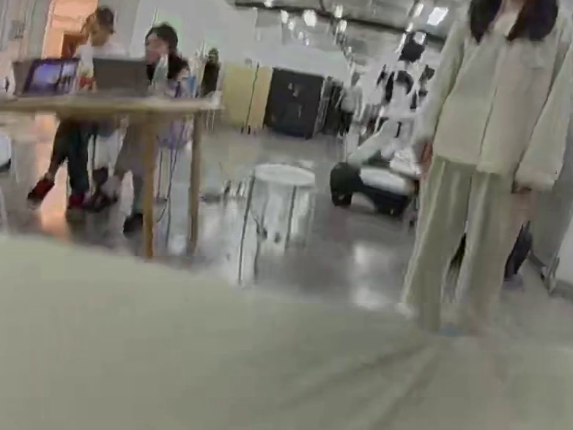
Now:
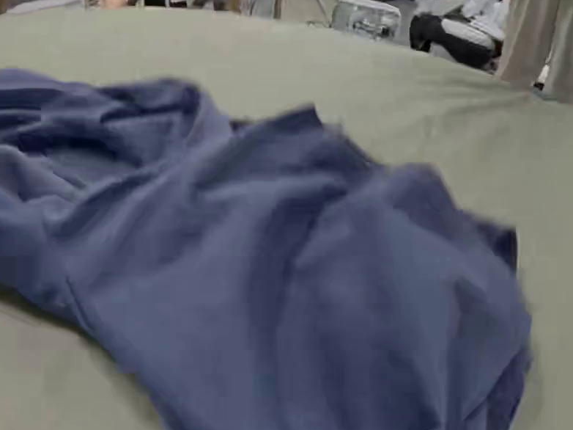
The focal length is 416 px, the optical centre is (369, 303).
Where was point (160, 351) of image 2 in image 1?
out of view
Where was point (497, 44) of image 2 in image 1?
[414, 191]
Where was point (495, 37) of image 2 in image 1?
[412, 178]
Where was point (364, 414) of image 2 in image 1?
out of view
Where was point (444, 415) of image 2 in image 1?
out of view
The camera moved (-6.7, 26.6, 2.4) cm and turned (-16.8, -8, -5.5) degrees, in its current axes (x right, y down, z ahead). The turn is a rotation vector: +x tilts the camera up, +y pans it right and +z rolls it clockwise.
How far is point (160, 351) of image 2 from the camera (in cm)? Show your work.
Same point in image 1: out of view, so can't triangulate
Depth ≈ 12.9 cm
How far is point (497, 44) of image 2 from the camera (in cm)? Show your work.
Same point in image 1: (414, 191)
Lens distortion: too large to triangulate
Depth ≈ 295.7 cm
